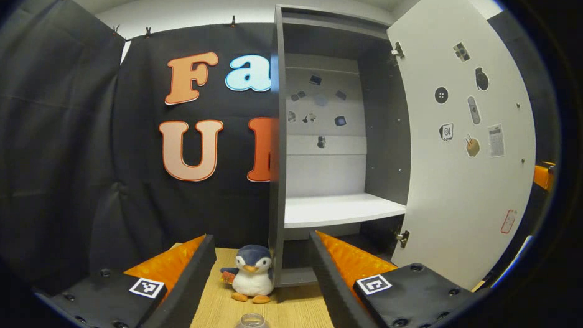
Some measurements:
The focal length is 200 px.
In terms of distance to the camera, which is greater: pixel 379,262 or the plush penguin located at 252,280?
Answer: The plush penguin located at 252,280
How far is pixel 205,154 from where the picture was taken? (Unit: inches)
Answer: Approximately 32 in
how much deeper in the frame is pixel 308,49 than pixel 326,280
(Unit: inches)
Answer: Approximately 21 in
Say which is more distant from the camera: pixel 326,42 or pixel 237,243.
Answer: Pixel 237,243
Please report the distance between the lens and pixel 374,231. (Unit: inches)
Answer: Approximately 25 in
what's the real distance the plush penguin located at 252,280 to pixel 326,42
(Unit: inches)
Answer: Approximately 35 in
